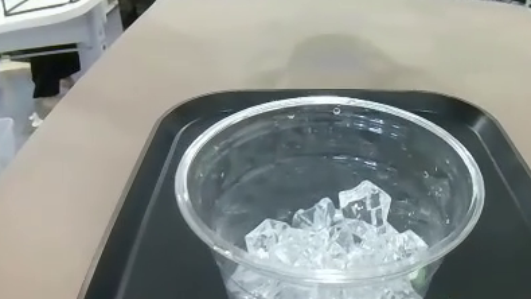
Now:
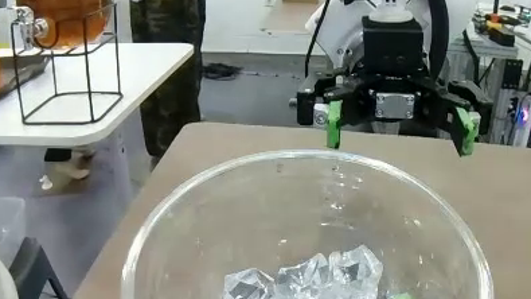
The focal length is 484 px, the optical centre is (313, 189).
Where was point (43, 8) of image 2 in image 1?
out of view
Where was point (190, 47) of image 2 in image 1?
out of view
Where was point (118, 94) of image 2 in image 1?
out of view
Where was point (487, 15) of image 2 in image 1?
out of view
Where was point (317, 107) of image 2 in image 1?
out of view
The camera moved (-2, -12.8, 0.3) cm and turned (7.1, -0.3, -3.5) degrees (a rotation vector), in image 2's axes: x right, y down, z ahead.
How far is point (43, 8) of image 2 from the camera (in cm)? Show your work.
In image 1: out of view, so can't triangulate
Depth by eye: about 59.3 cm
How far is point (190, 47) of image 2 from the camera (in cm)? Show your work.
In image 1: out of view, so can't triangulate
Depth by eye: about 109.8 cm
